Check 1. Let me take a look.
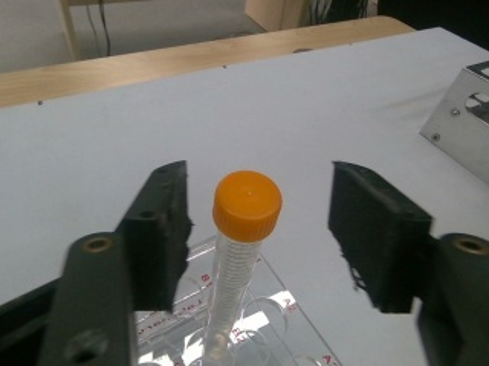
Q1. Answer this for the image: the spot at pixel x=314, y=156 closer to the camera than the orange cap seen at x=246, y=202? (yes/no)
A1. No

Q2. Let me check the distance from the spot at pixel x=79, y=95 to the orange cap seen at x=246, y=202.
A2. 28.7 cm

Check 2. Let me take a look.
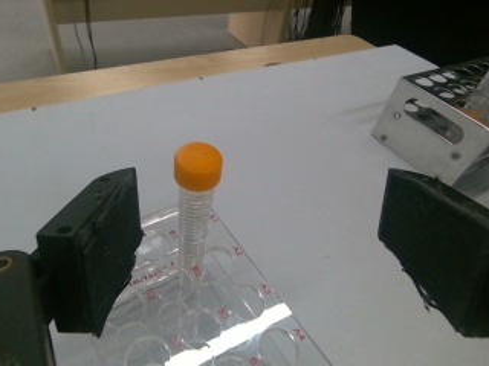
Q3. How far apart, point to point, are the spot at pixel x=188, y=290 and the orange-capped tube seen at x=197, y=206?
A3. Just about 3.9 cm.

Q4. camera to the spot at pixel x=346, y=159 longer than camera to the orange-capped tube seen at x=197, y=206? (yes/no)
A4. Yes

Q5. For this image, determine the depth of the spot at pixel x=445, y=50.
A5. I'd estimate 110.9 cm.

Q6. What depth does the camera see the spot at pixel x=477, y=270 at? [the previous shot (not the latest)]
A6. Its depth is about 6.3 cm.

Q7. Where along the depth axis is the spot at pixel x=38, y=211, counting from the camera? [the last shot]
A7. 24.9 cm, roughly.

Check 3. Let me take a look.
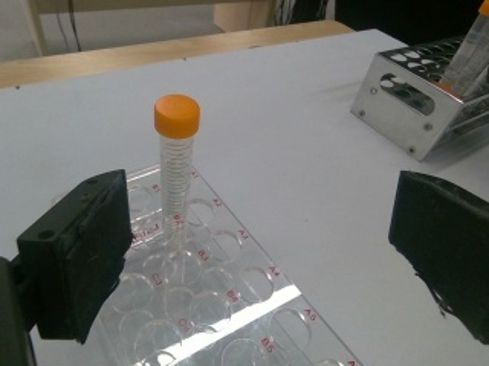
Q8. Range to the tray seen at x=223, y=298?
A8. It's roughly 14.4 cm from the lens.

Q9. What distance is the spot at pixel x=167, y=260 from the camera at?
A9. The depth is 15.1 cm.

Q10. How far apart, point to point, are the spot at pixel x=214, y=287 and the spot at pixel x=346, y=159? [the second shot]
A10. Somewhere around 24.5 cm.

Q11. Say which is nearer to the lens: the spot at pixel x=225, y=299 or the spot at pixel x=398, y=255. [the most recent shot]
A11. Going with the spot at pixel x=225, y=299.

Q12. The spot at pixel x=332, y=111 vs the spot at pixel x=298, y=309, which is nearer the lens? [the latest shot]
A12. Pretty sure it's the spot at pixel x=298, y=309.

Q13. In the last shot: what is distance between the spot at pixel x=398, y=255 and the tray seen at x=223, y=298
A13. Roughly 17.7 cm.

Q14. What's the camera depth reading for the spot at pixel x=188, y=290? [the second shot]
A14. 15.1 cm.

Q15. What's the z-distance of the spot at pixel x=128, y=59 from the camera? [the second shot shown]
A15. 182.0 cm, roughly.

